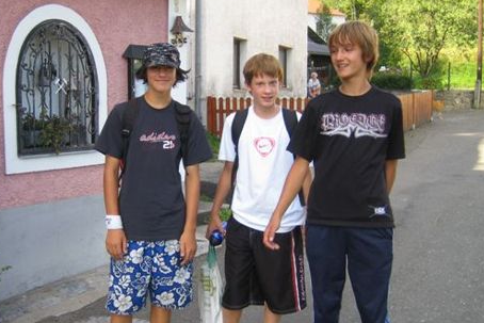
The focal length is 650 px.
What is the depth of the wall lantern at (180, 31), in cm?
681.2
